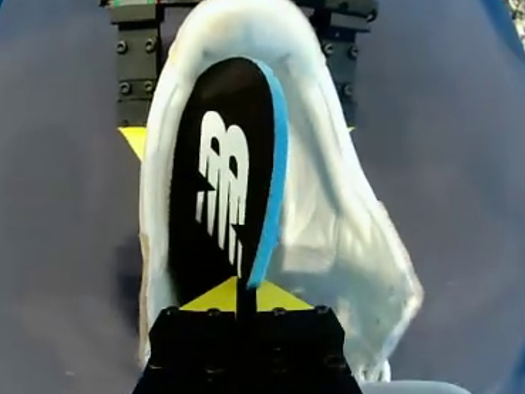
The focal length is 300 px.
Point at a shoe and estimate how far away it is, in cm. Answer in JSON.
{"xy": [236, 36], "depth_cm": 9.7}
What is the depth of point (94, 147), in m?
0.189
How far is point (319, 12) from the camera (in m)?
0.126
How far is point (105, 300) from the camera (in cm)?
17.2
